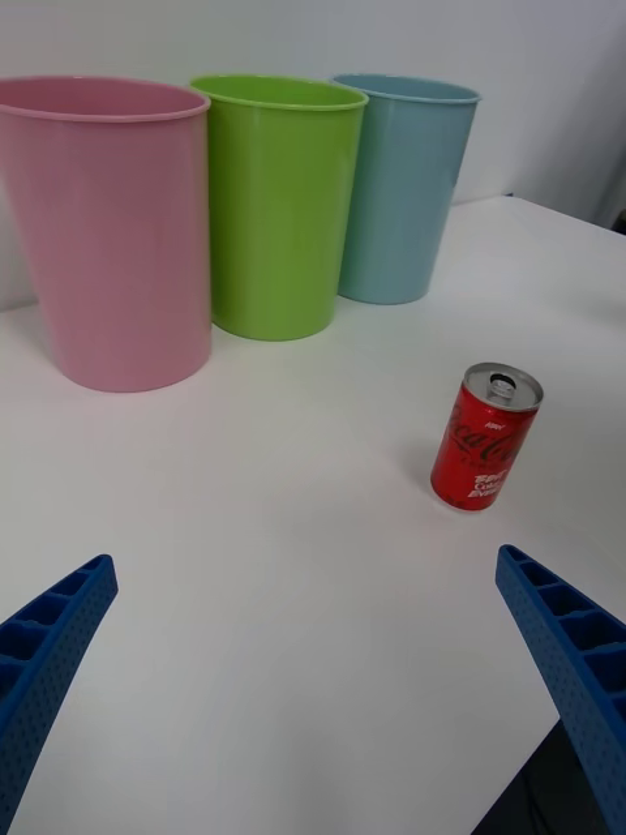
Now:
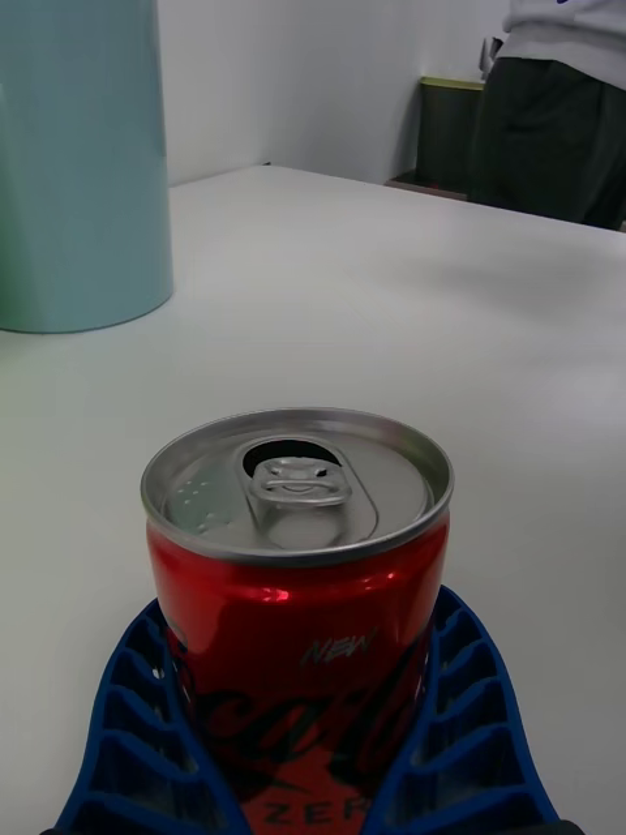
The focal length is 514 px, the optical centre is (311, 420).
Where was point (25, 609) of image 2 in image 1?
[361, 407]
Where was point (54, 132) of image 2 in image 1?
[402, 208]
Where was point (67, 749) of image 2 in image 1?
[378, 446]
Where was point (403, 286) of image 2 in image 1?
[579, 314]
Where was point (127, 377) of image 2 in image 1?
[401, 332]
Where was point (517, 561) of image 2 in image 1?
[569, 454]
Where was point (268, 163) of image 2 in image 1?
[510, 194]
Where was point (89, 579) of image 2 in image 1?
[384, 405]
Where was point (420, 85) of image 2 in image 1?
out of view
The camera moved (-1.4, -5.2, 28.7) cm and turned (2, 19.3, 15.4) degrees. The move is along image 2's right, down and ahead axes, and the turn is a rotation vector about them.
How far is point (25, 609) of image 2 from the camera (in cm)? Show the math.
Match in image 1: (361, 407)
Lens distortion: small
Without the rotation = (361, 407) rotated by (-2, -19.3, -15.4) degrees = (184, 435)
Disparity in y = 435 - 609 = -174 px
Pixels from centre = 435 - 420 = 15 px
Depth = (focal length * move down - pixels from centre * move ahead) / disparity = (514 * (-5.2) - 15 * 28.7) / (-174) = (-2672.8 - 430.5) / (-174) = -3103.3 / (-174) = 17.8 cm
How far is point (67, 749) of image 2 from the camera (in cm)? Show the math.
Match in image 1: (378, 446)
Lens distortion: small
Without the rotation = (378, 446) rotated by (-2, -19.3, -15.4) degrees = (212, 469)
Disparity in y = 469 - 749 = -280 px
Pixels from centre = 469 - 420 = 49 px
Depth = (focal length * move down - pixels from centre * move ahead) / disparity = (514 * (-5.2) - 49 * 28.7) / (-280) = (-2672.8 - 1406.3) / (-280) = -4079.1 / (-280) = 14.6 cm
